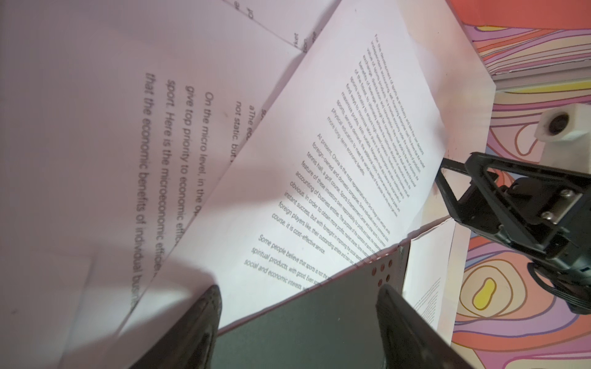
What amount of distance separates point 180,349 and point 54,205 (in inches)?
2.14

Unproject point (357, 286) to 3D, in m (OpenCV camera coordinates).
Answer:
(0.051, 0.085, 0.177)

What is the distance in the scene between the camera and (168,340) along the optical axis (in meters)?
0.06

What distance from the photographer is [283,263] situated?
120 mm

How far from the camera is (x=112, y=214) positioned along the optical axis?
6.8 cm

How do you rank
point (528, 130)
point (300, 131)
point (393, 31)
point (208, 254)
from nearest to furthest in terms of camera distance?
point (208, 254)
point (300, 131)
point (393, 31)
point (528, 130)

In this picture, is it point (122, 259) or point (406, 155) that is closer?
point (122, 259)

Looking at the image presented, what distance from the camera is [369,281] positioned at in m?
0.19

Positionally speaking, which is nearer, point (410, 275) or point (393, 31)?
point (393, 31)

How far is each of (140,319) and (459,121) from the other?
16.25 inches

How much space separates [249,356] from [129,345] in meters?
0.06

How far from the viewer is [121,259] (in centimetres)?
7.1

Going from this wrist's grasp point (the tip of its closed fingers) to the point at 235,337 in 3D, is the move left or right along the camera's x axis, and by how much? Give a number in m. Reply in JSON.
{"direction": "left", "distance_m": 0.030}

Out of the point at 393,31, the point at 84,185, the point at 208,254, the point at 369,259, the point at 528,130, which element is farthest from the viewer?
the point at 528,130

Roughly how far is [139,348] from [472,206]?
0.32 metres

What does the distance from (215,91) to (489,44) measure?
1.715 feet

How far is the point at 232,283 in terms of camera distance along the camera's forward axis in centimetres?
10.0

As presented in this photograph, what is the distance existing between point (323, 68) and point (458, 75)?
27.5 cm

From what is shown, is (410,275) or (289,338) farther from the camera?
(410,275)

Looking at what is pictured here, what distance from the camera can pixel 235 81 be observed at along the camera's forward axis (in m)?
0.09

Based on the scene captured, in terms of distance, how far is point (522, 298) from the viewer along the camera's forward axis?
50.6 centimetres

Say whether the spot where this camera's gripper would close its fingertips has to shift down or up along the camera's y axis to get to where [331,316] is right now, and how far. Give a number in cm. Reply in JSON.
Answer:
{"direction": "down", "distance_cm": 4.6}

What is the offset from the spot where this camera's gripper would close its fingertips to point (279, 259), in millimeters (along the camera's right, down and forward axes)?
(-9, -10, 23)

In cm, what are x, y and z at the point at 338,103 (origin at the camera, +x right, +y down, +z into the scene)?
(2.6, -4.6, 13.0)

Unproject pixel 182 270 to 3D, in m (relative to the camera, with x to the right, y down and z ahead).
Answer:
(-0.047, 0.034, 0.084)

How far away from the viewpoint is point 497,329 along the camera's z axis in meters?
0.55

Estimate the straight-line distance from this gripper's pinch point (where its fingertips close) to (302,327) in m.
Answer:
0.06
